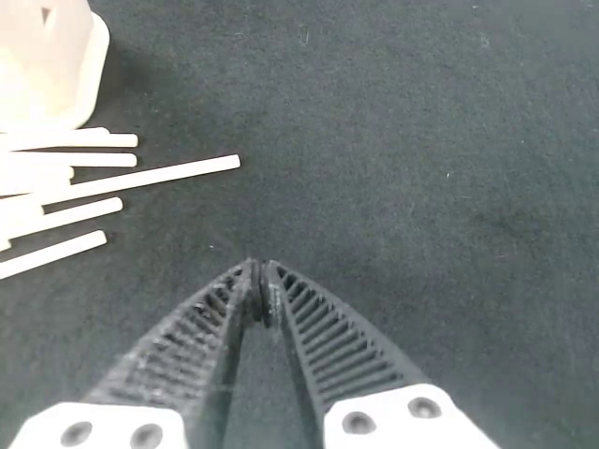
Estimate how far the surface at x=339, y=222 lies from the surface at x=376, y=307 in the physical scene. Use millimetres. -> The surface at x=376, y=307 and the surface at x=339, y=222 are 39 millimeters apart.
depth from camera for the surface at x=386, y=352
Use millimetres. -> From the viewpoint of this photo, the surface at x=386, y=352 is 92 millimeters away.
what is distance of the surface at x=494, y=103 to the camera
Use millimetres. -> The surface at x=494, y=103 sits 219 millimeters from the camera.
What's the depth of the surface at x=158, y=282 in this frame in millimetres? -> In this image, the depth of the surface at x=158, y=282 is roughly 169 millimeters.
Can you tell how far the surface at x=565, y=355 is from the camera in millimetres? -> The z-distance from the camera to the surface at x=565, y=355 is 176 millimeters.
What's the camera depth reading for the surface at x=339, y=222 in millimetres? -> Along the camera's viewing axis, the surface at x=339, y=222 is 186 millimeters out.
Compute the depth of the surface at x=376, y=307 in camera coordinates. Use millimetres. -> Looking through the camera, the surface at x=376, y=307 is about 175 millimeters away.
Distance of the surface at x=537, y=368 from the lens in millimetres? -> In camera coordinates, the surface at x=537, y=368 has a depth of 173 millimeters.
